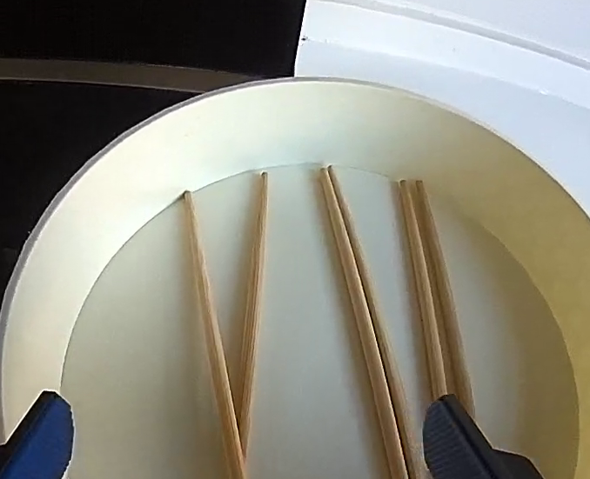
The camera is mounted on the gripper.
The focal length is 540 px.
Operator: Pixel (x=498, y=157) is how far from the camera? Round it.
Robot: 11 inches
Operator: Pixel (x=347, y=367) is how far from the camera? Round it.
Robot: 10 inches
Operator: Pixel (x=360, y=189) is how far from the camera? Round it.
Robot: 12 inches
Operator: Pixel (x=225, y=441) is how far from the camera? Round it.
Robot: 8 inches
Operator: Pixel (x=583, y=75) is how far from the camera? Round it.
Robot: 16 inches
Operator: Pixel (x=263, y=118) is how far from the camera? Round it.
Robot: 11 inches
